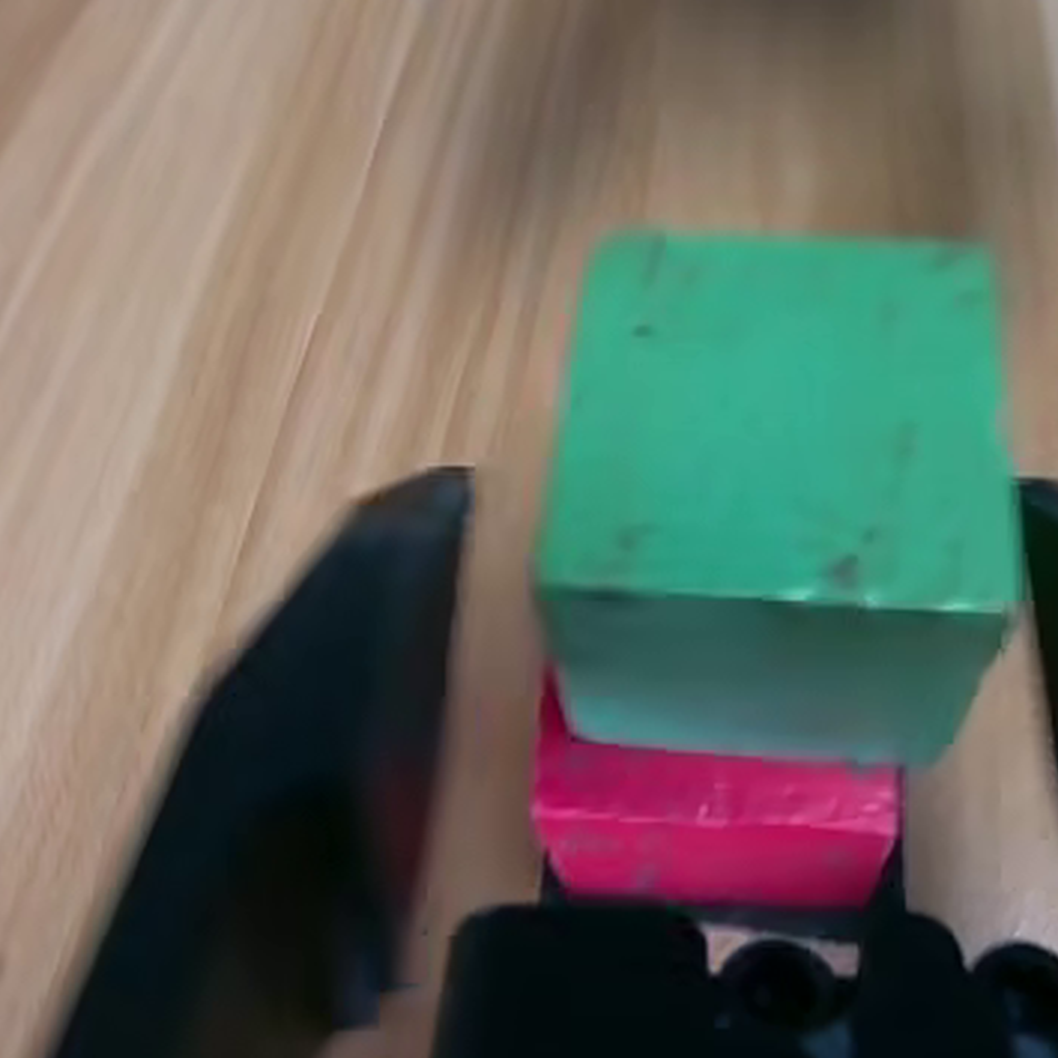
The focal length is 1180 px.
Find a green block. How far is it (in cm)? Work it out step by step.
Location: (778, 488)
Edges: (543, 492), (1018, 506)
Size in the image = √((1018 − 543)² + (506 − 492)²) = 475 px
True size ≈ 3.7 cm
Depth = focal length × true size ÷ size in the image = 1180 × 3.7 ÷ 475 = 9.2 cm
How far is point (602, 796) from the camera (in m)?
0.121
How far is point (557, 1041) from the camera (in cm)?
5.7
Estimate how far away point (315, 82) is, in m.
0.250
